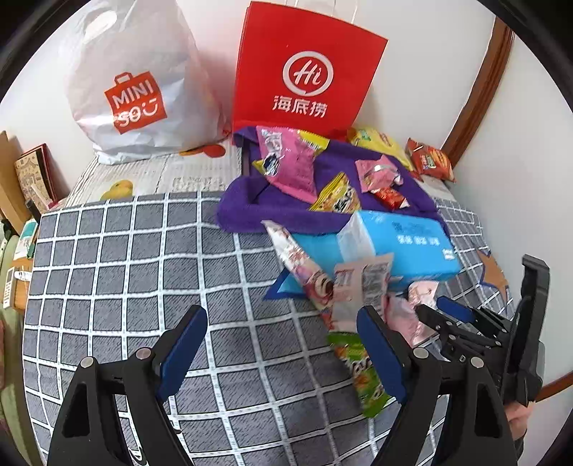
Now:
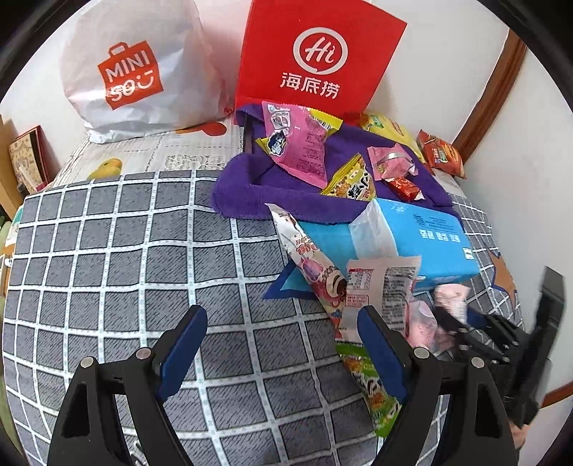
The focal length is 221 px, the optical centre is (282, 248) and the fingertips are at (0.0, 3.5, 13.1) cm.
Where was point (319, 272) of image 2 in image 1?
[309, 276]
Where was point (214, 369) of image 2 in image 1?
[223, 358]
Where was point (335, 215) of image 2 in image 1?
[324, 227]
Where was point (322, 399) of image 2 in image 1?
[315, 383]
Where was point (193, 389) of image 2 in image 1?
[206, 376]
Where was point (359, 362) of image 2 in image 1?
[345, 349]
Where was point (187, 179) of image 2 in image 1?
[194, 200]
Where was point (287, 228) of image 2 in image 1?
[281, 241]
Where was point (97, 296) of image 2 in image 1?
[120, 302]
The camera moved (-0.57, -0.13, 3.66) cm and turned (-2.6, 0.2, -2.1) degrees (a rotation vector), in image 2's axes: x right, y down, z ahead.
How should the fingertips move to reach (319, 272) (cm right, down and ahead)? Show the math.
Match in image 1: (309, 276)
Lens distortion: small
Corrected for the turn = (309, 276) rotated by (2.6, -0.2, 2.1) degrees = (307, 267)
Parallax in x = 307 - 319 = -12 px
Pixels from centre = 307 - 282 = 25 px
Depth = (focal length × move right - pixels from centre × move ahead) / parallax = (221 × (-0.57) - 25 × 3.66) / (-12) = (-125.97 - 91.5) / (-12) = -217.47 / (-12) = 18.1 cm
Right of the camera = (x - centre x) × depth / focal length = (319 - 282) × 18.1 / 221 = 3.0 cm
Down from the camera = (y - centre y) × depth / focal length = (272 - 248) × 18.1 / 221 = 2.0 cm
From the fingertips = (right, down, depth) - fingertips = (3.0, 2.0, 18.1) - (0.0, 3.5, 13.1) = (3.0, -1.5, 5.0) cm
Between the fingers? no
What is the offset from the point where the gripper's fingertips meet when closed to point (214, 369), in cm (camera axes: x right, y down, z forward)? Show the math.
Match in image 1: (223, 358)
Lens distortion: too large to triangulate
Estimated depth ≈ 13.6 cm
Right of the camera ≈ -4.9 cm
Down from the camera ≈ 8.7 cm
From the fingertips = (right, down, depth) - fingertips = (-4.9, 8.7, 13.6) - (0.0, 3.5, 13.1) = (-4.9, 5.2, 0.5) cm
Between the fingers? no
